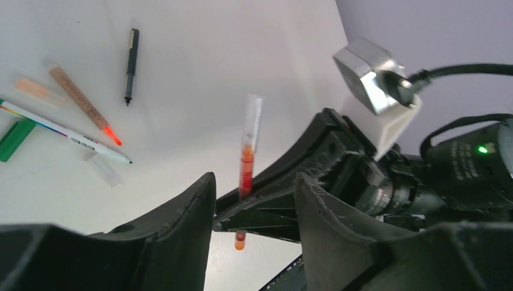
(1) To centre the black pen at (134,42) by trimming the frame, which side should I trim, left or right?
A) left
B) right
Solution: B)
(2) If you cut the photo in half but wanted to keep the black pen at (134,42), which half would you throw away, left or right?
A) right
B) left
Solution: A)
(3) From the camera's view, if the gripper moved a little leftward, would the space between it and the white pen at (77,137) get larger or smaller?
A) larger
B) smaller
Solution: B)
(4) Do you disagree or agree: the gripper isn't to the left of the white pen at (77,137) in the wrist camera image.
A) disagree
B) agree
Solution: B)
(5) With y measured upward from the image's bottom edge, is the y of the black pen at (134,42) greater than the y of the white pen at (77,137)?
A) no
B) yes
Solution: B)
